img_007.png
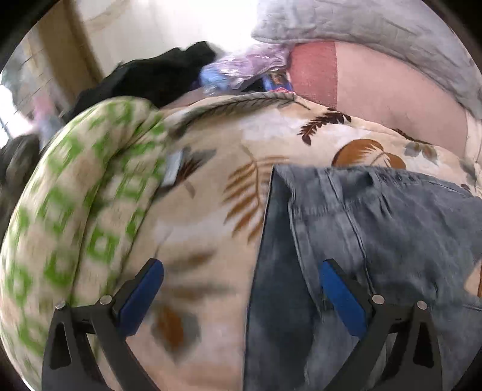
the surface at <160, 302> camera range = 17.5 centimetres
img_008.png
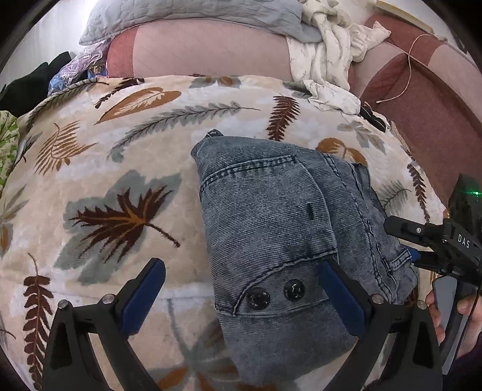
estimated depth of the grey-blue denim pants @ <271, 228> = 11.9 centimetres
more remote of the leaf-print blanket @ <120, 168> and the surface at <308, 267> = the leaf-print blanket @ <120, 168>
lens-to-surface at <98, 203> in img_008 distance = 16.4 centimetres
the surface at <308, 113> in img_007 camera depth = 31.4 centimetres
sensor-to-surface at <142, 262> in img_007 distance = 20.7 centimetres
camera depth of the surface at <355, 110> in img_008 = 39.9 centimetres
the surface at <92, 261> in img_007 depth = 16.6 centimetres
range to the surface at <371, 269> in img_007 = 13.4 centimetres
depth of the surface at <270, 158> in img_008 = 15.0 centimetres
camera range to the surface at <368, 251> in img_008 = 11.6 centimetres
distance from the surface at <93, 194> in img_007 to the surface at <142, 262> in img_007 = 10.6 centimetres
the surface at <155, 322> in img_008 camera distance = 12.0 centimetres
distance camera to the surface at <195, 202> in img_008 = 19.1 centimetres
